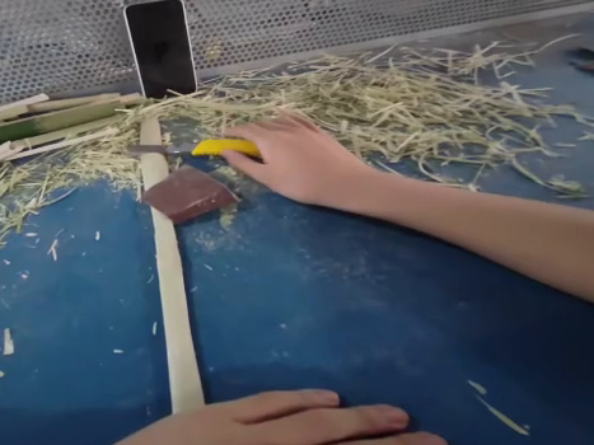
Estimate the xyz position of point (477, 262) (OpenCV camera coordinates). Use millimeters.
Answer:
(125, 35, 385)

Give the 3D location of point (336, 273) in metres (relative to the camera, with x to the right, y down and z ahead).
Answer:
(0.024, 0.050, 0.351)

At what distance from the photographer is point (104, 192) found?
36.7 centimetres

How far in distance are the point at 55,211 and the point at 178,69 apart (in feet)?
1.069

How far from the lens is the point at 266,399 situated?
25.5 centimetres

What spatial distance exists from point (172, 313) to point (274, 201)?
17.3cm

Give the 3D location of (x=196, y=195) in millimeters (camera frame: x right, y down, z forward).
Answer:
(-89, -31, 354)

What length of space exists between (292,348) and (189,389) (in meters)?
0.076

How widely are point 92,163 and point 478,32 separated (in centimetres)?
74.8

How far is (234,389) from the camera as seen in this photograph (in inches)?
10.60

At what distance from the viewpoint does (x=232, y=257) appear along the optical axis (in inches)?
13.47

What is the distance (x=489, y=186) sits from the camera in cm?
46.4

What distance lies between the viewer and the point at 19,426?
22.0 cm

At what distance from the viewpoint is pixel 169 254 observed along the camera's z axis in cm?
31.7

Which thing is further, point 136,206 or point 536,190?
point 536,190

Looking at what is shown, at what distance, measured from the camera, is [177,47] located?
0.476 metres

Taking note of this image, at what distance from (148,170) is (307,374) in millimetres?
265

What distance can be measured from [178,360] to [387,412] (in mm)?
119

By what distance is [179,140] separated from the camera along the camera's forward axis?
446mm
